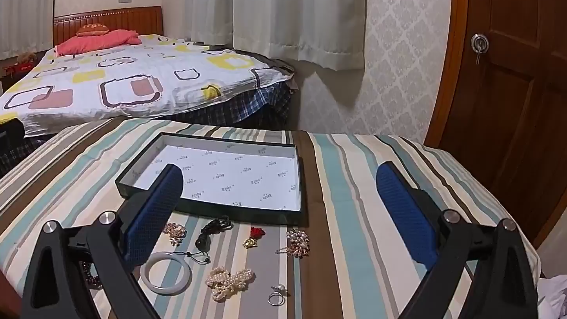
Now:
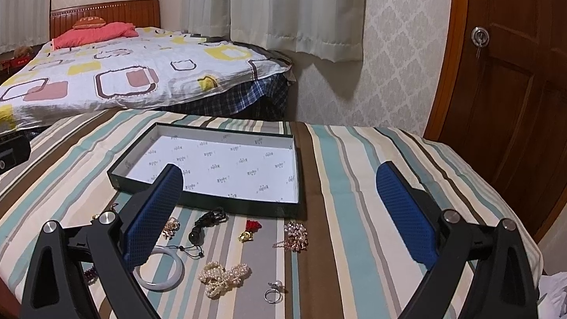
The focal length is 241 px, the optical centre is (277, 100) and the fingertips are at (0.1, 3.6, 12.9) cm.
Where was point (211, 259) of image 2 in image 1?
[217, 265]
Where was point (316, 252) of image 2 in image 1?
[317, 258]
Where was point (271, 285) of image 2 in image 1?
[275, 289]
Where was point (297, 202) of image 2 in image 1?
[299, 209]
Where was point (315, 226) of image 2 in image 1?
[317, 233]
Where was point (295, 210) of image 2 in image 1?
[297, 217]
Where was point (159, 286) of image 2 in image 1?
[167, 290]
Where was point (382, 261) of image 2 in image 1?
[380, 266]
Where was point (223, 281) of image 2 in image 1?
[229, 285]
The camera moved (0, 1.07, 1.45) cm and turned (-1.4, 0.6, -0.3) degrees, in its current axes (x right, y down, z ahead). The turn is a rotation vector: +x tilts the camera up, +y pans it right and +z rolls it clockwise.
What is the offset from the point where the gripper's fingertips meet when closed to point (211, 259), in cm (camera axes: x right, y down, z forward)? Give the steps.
Same point in image 1: (217, 265)
Lens distortion: too large to triangulate
Depth ~ 25.4 cm
Right of the camera ~ -8.6 cm
Down from the camera ~ 20.8 cm
From the fingertips = (right, down, depth) - fingertips = (-8.6, 20.8, 25.4) - (0.1, 3.6, 12.9) = (-8.7, 17.2, 12.5) cm
Between the fingers? no
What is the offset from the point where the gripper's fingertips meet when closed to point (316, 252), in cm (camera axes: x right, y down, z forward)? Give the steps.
Same point in image 1: (317, 258)
Lens distortion: too large to triangulate
Depth ~ 27.8 cm
Right of the camera ~ 5.3 cm
Down from the camera ~ 20.8 cm
From the fingertips = (right, down, depth) - fingertips = (5.3, 20.8, 27.8) - (0.1, 3.6, 12.9) = (5.2, 17.2, 14.9) cm
Between the fingers? no
